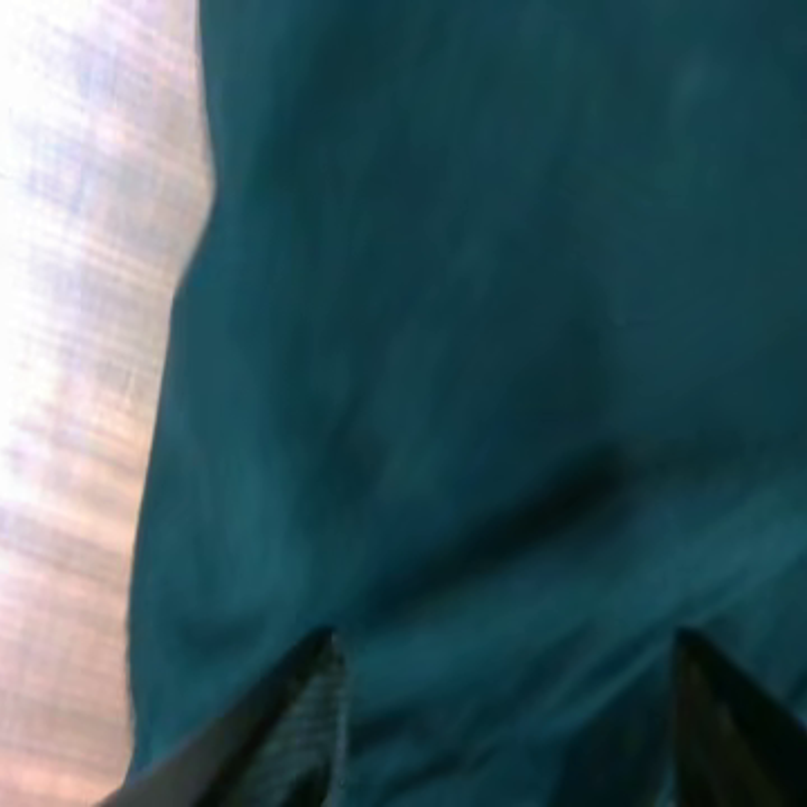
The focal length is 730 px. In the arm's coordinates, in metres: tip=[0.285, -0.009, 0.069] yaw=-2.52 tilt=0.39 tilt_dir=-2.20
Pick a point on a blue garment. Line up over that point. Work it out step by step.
Blue garment: pixel (702, 305)
Going straight down, the gripper lands at: (378, 435)
Error right in the image ~ 0.087 m
Error up in the image ~ 0.025 m
Image right, in the arm's axes = (cos(yaw), sin(yaw)) = (cos(-2.52), sin(-2.52)) = (-0.813, -0.582)
Image up, in the arm's axes = (-sin(yaw), cos(yaw)) = (0.582, -0.813)
Move = error right * image right + error up * image up = 0.087 * (-0.813, -0.582) + 0.025 * (0.582, -0.813) = (-0.056, -0.071) m
New position = tip + move = (0.285, -0.009) + (-0.056, -0.071) = (0.229, -0.080) m
Distance to move = sqrt((-0.056)**2 + (-0.071)**2) = 0.090 m
Already lined up (within 0.02 m)? 0.090 >= 0.02, so no
